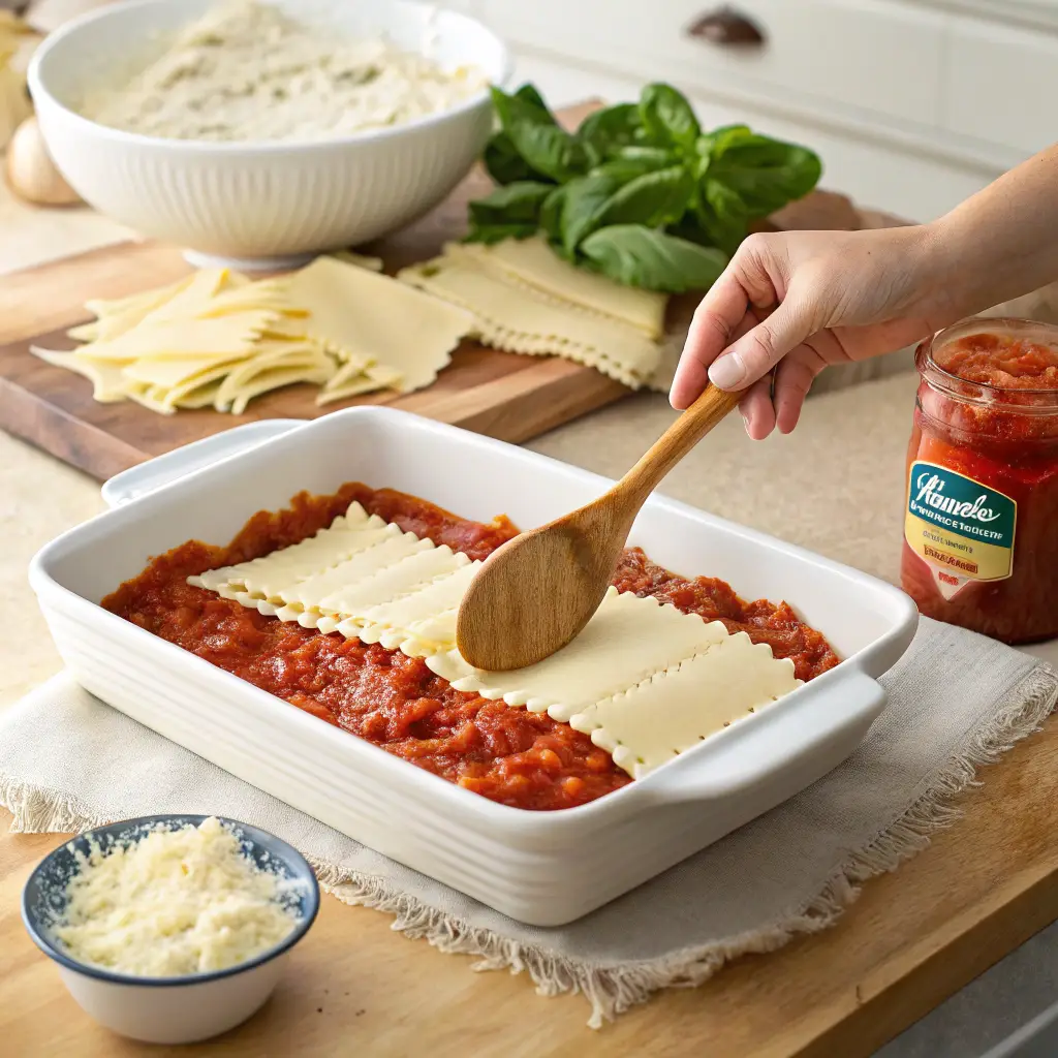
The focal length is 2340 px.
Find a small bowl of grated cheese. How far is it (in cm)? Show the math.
Location: (170, 922)
Edges: (29, 930), (316, 911)
Size in the image = √((316 - 29)² + (930 - 911)²) = 288 px
Actual size ≈ 9.7 cm
Distance = focal length · actual size / size in the image = 2340 · 9.7 / 288 = 78.8 cm
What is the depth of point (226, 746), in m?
0.897
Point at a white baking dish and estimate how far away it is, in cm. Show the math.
Location: (398, 788)
Edges: (30, 572), (854, 744)
Size in the image = √((854 - 30)² + (744 - 572)²) = 842 px
Actual size ≈ 32.0 cm
Distance = focal length · actual size / size in the image = 2340 · 32.0 / 842 = 88.9 cm
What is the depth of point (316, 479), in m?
1.057
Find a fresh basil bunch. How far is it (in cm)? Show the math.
Location: (634, 186)
Edges: (492, 177), (806, 192)
Size in the image = √((806 - 492)² + (192 - 177)²) = 314 px
Actual size ≈ 17.4 cm
Distance = focal length · actual size / size in the image = 2340 · 17.4 / 314 = 129.7 cm
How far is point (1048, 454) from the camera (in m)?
0.943
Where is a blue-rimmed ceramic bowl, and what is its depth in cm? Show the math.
Location: (181, 994)
Edges: (33, 938), (293, 944)
Size in the image = √((293 - 33)² + (944 - 938)²) = 260 px
Actual size ≈ 8.7 cm
Distance = focal length · actual size / size in the image = 2340 · 8.7 / 260 = 78.3 cm
